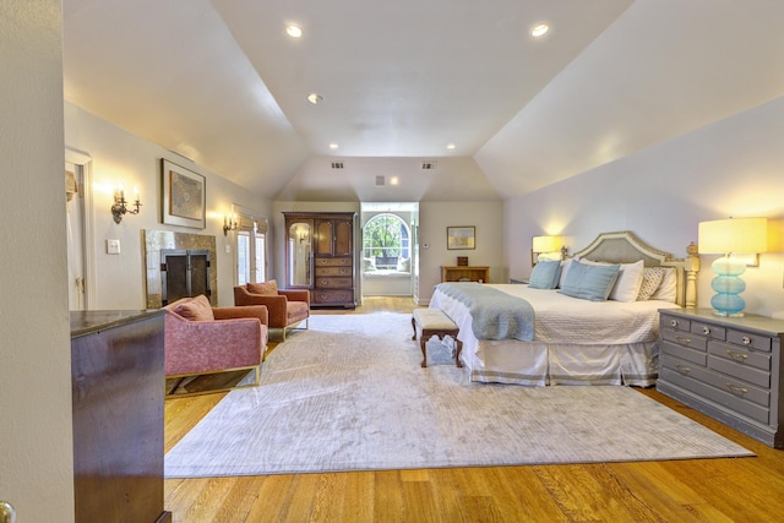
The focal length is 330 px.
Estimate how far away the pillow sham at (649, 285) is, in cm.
339.5
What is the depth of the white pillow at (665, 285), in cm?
333.4
